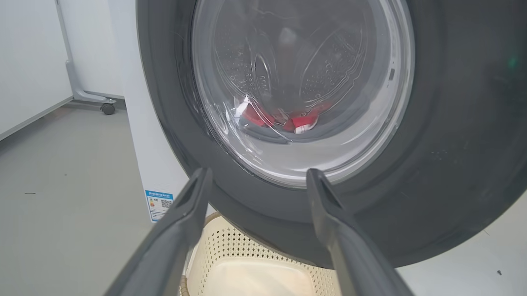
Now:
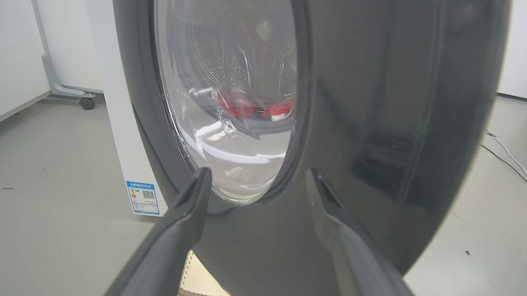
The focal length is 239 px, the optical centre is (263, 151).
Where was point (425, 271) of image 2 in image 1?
[454, 293]
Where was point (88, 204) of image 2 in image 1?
[107, 212]
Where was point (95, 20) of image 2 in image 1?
[119, 29]
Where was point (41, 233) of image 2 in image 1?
[61, 240]
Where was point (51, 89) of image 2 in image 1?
[74, 95]
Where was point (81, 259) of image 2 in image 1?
[99, 269]
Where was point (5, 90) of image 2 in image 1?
[30, 96]
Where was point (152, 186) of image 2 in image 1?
[170, 195]
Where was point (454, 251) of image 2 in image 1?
[483, 270]
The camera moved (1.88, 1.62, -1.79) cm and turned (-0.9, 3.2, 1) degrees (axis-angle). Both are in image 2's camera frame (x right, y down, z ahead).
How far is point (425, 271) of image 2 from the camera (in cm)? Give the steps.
Same point in image 1: (454, 293)
Lens distortion: too large to triangulate
Estimated depth ≈ 63.2 cm
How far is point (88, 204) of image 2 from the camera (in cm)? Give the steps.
Same point in image 1: (107, 212)
Lens distortion: small
Without the rotation = (107, 212) rotated by (0.9, -3.2, -1) degrees = (89, 213)
Disparity in y = 213 − 204 = 9 px, too small to triangulate
Estimated depth ≈ 57.9 cm
